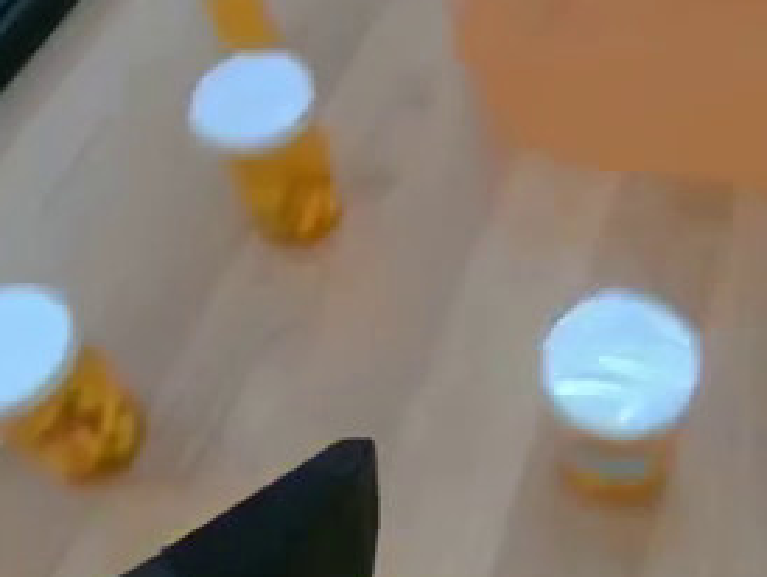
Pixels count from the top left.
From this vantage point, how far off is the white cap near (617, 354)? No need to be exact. The white cap near (617, 354) sits 26 cm from the camera.
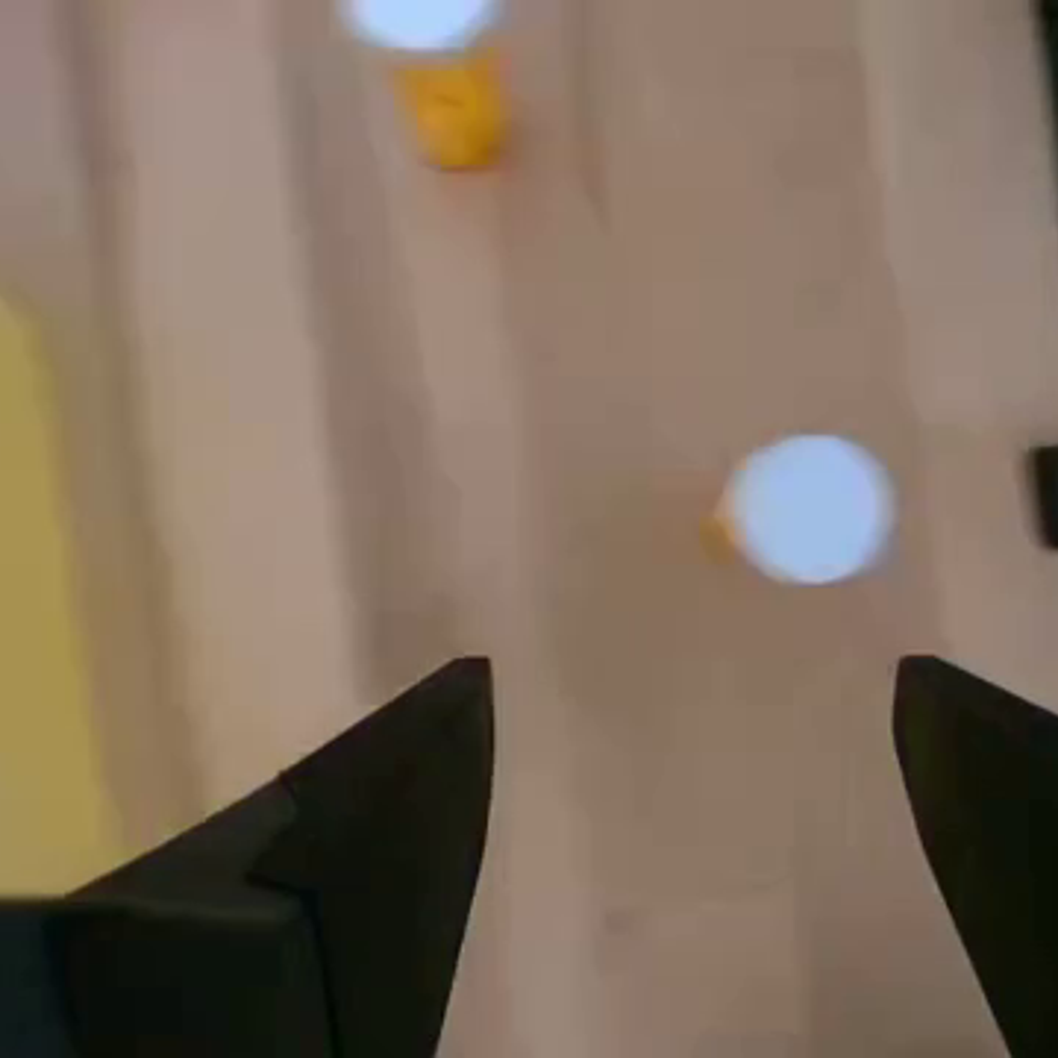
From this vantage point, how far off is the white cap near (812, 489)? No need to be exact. The white cap near (812, 489) sits 17 cm from the camera.
